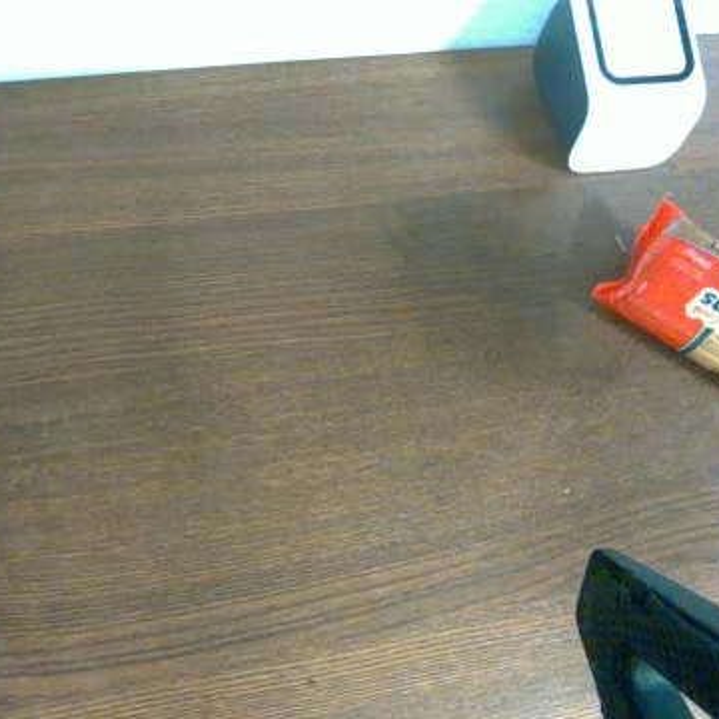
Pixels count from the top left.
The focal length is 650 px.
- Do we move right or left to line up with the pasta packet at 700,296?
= right
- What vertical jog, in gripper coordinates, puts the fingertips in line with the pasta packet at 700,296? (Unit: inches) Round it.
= 3 down
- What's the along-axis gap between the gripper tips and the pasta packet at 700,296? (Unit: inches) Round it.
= 12
